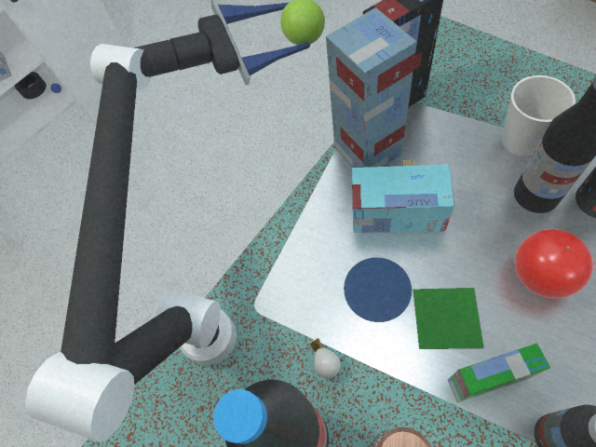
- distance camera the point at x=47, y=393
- about 347 mm
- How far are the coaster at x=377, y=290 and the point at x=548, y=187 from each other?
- about 248 mm
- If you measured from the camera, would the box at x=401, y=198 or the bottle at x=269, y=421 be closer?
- the bottle
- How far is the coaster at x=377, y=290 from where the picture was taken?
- about 614 mm
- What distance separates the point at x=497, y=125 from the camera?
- about 714 mm
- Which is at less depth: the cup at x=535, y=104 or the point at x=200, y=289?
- the cup at x=535, y=104
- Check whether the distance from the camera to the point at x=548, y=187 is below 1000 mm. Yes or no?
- yes
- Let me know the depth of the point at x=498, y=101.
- about 733 mm
